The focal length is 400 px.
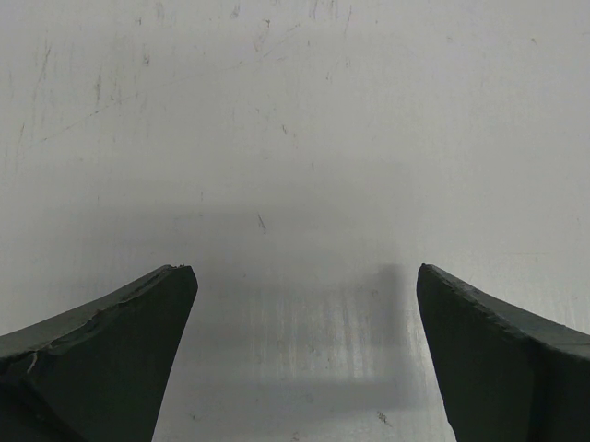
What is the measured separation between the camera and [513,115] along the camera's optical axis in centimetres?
20.0

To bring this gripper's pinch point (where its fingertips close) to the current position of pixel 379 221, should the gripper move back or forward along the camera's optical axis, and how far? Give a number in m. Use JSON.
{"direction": "forward", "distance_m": 0.029}

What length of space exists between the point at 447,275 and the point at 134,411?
0.100m

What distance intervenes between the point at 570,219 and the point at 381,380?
4.72 inches

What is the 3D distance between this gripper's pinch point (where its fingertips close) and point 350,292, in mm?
30

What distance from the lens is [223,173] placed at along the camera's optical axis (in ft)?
0.589

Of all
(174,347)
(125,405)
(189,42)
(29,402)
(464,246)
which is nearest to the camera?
(29,402)

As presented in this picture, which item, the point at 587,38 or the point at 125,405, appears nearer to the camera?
the point at 125,405

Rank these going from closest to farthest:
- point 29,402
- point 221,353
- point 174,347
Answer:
point 29,402
point 174,347
point 221,353

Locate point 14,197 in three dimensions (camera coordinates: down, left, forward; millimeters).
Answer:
(-10, 119, 172)

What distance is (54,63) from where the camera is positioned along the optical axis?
0.629 feet

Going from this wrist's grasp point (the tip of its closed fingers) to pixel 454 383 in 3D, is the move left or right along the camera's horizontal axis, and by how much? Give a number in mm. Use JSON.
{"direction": "right", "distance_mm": 43}

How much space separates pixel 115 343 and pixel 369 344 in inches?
4.01

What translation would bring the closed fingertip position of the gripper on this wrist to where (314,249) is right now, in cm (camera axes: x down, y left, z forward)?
(-0.8, -0.6, 2.3)

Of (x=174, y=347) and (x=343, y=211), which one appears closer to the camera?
(x=174, y=347)

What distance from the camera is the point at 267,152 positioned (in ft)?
0.604

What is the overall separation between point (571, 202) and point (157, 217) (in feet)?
0.634

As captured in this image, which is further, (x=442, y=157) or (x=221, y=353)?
(x=442, y=157)

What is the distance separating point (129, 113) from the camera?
18.6cm

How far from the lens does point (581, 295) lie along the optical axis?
0.176 meters

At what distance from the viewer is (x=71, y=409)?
0.252 ft

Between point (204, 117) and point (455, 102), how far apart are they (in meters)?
0.124

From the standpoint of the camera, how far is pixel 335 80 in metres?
0.197

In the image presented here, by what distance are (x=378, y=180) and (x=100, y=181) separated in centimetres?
12.3

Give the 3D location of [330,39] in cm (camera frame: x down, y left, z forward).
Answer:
(-9.3, -1.8, 20.4)

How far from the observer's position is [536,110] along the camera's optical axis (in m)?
0.202

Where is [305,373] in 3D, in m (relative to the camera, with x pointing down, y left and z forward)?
(0.060, -0.004, 0.157)
